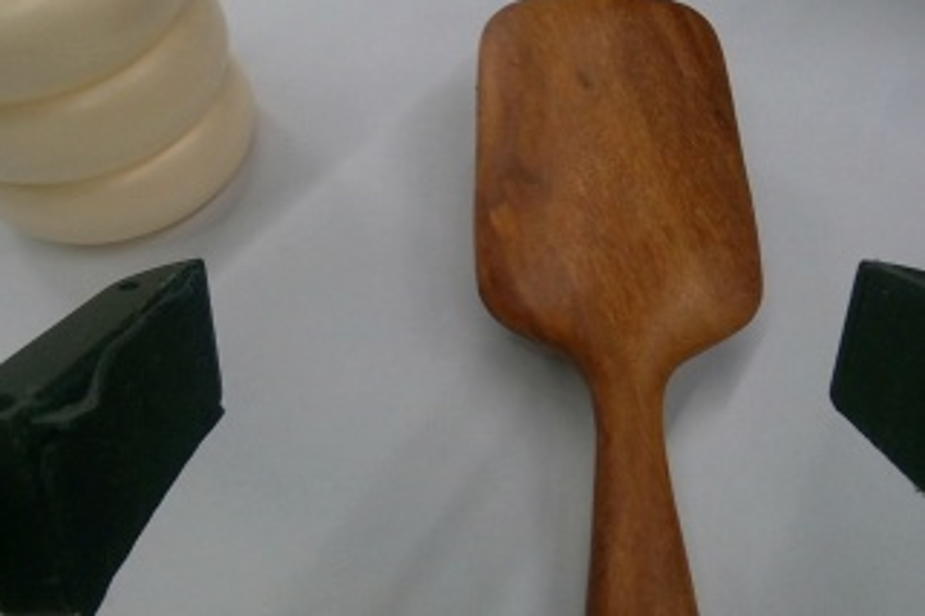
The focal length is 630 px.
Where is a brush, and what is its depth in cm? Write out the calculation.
Location: (612, 200)
Endpoints: (485, 303), (759, 303)
Apparent size = 759 − 485 = 274 px
True size ≈ 7.6 cm
Distance = focal length × true size ÷ apparent size = 630 × 7.6 ÷ 274 = 17.5 cm
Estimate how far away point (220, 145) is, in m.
0.225
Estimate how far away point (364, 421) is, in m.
0.192
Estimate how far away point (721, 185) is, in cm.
18.6
